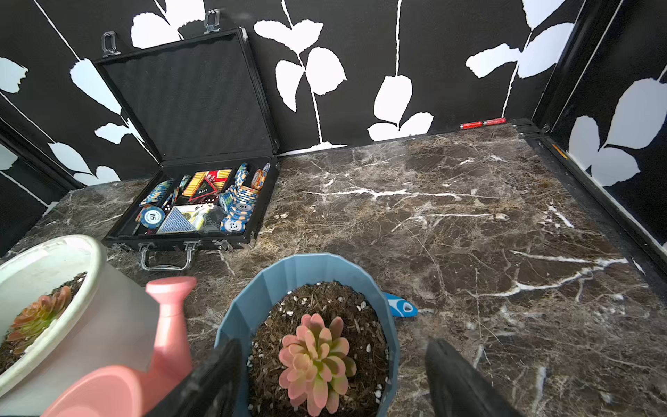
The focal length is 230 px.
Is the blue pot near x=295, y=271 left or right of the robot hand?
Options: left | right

left

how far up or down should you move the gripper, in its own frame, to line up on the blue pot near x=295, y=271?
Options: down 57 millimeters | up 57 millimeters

down 57 millimeters

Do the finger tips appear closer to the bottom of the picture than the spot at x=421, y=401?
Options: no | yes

no

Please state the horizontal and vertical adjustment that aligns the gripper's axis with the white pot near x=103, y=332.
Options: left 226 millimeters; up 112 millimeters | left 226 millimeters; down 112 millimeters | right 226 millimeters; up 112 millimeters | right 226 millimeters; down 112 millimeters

left 226 millimeters; down 112 millimeters

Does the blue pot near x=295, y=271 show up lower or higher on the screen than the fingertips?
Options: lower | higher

higher

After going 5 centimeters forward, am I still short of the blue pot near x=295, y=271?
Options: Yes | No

Yes

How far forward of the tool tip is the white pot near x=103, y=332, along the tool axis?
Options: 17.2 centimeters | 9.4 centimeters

9.4 centimeters

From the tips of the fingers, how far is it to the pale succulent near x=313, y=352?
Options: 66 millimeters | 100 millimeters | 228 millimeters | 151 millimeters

100 millimeters

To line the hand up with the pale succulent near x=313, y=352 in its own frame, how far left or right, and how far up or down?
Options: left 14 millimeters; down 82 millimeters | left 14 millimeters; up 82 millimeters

left 14 millimeters; down 82 millimeters

